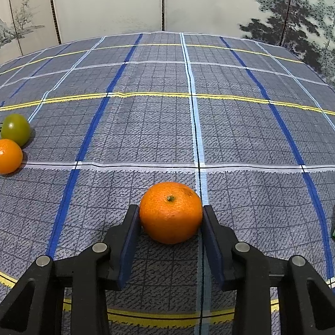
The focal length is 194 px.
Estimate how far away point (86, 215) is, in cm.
12.6
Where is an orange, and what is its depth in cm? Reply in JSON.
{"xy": [171, 212], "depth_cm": 10.0}
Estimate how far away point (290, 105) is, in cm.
22.1
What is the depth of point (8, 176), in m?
0.144
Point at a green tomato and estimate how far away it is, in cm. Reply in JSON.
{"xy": [15, 129], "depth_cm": 15.0}
